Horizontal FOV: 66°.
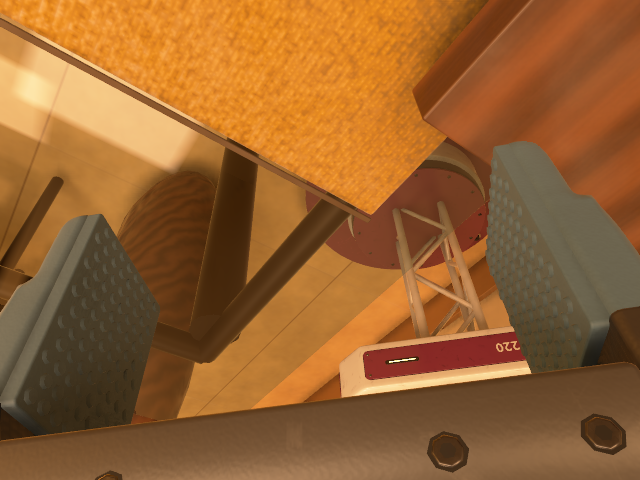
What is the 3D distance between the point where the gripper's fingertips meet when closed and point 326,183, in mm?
243

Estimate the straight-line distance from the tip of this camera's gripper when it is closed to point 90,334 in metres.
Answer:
0.06

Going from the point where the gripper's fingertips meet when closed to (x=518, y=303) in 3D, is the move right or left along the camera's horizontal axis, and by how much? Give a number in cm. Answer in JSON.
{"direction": "right", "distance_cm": 4.8}

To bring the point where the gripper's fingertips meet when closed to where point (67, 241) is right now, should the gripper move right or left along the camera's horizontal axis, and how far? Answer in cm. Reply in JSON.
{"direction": "left", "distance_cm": 5.5}

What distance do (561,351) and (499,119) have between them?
203mm

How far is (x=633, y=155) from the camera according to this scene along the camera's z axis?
0.28 m

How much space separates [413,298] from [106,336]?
0.91 meters

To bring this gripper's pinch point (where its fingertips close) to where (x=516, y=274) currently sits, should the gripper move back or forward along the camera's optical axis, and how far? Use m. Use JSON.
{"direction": "back", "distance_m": 0.022}

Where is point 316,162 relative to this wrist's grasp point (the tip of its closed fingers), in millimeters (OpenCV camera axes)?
(1, -55, 227)

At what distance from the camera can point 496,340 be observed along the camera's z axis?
0.76 meters

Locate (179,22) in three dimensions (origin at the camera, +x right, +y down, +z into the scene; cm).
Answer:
(-8.2, -12.7, 29.0)

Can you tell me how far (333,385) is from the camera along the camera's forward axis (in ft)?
6.39

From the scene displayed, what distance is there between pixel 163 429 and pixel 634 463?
58 millimetres

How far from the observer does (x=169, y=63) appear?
0.31 meters

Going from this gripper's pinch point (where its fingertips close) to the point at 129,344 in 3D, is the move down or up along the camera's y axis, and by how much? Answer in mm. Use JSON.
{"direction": "down", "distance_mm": 27}

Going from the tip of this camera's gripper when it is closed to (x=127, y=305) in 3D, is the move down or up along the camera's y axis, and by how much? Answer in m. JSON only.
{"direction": "down", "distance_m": 0.018}

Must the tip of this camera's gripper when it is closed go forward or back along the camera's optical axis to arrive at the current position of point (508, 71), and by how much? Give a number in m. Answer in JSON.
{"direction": "forward", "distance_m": 0.117}

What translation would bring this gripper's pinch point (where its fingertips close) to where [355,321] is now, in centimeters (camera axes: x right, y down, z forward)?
(12.8, 28.6, 160.7)

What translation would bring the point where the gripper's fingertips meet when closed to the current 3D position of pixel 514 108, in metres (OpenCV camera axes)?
(0.107, -0.069, 0.131)

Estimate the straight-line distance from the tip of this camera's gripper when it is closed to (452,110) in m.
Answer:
0.17
